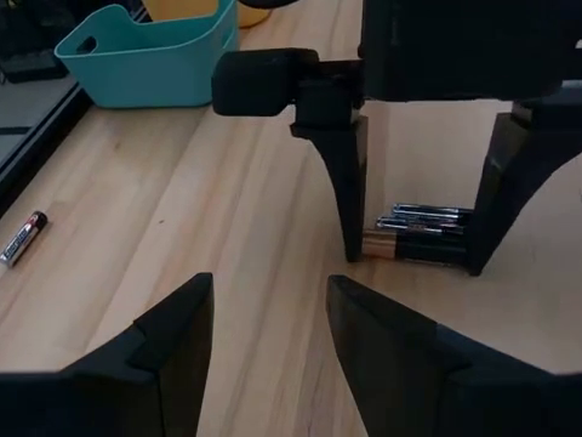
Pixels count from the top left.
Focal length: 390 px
Horizontal direction for moving the teal bin located at <140, 64> to the small red-banded battery? (left/right)
left
what vertical direction in the picture gets the gripper away from the teal bin located at <140, 64>, down or up?
down
